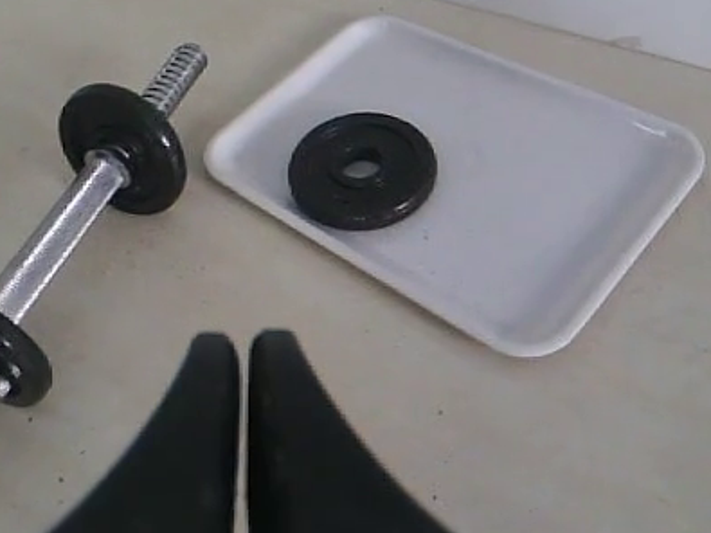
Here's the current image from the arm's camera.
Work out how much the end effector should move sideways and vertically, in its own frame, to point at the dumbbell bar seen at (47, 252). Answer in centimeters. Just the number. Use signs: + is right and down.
(-11, 15)

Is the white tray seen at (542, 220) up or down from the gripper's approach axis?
down

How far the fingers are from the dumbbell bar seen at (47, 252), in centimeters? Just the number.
39

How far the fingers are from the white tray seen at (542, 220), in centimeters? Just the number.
43

